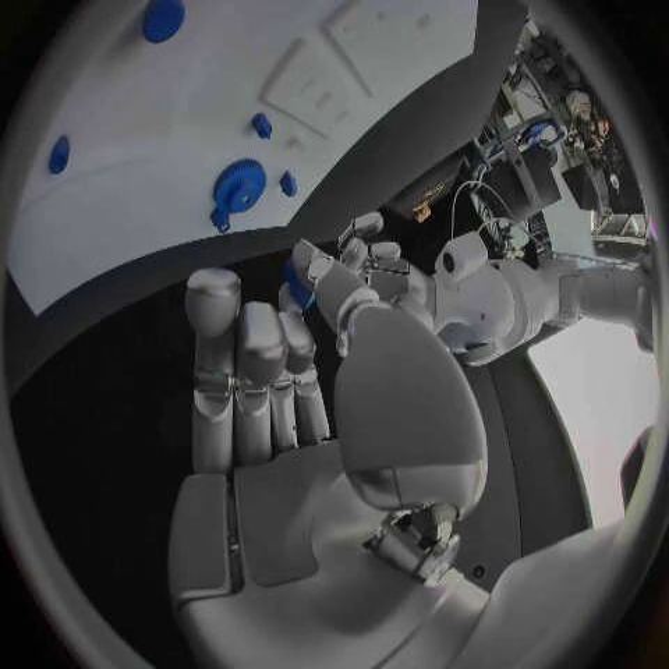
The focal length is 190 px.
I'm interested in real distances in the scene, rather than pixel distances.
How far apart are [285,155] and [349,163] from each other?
0.148m

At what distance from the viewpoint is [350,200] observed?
16.46 inches

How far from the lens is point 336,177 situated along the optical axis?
0.296 m

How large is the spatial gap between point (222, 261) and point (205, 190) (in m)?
0.170

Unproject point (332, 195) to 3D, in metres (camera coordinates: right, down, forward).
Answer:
(0.007, -0.228, 0.350)

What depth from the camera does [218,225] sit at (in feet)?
0.597

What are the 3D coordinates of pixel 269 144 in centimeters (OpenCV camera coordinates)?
(-6.0, -15.2, 14.8)

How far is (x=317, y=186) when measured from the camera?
0.939ft

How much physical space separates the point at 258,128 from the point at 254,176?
4.7cm

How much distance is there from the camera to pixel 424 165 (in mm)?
426

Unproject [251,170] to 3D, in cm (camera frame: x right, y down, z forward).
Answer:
(-7.6, -12.9, 15.0)

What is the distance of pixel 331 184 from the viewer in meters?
0.308

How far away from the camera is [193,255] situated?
224mm

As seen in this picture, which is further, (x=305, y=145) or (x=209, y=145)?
(x=305, y=145)

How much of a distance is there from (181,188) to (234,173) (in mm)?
52

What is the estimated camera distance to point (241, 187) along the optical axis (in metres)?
0.155

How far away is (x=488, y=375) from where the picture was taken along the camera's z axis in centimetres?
161.9

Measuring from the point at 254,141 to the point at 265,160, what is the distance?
0.104ft

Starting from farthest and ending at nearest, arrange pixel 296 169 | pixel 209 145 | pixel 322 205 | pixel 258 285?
pixel 258 285 → pixel 322 205 → pixel 296 169 → pixel 209 145

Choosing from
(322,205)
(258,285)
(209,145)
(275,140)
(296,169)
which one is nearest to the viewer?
(209,145)

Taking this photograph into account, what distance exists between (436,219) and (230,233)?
8.449 feet

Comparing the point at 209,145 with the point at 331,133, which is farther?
the point at 331,133

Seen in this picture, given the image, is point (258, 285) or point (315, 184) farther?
point (258, 285)
